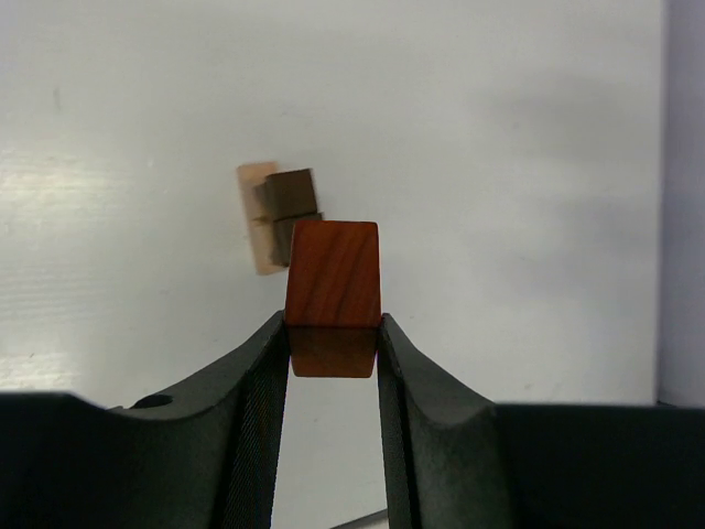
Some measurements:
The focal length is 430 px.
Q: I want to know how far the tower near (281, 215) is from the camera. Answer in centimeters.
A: The depth is 29.3 centimeters.
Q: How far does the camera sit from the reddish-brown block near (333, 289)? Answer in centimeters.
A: About 13.6 centimeters from the camera.
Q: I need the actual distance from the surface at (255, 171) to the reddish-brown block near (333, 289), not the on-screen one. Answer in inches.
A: I get 9.3 inches.
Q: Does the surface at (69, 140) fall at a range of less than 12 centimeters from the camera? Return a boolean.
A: False
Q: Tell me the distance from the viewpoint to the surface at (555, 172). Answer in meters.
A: 0.518 meters from the camera.
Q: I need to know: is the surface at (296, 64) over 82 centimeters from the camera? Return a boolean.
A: False
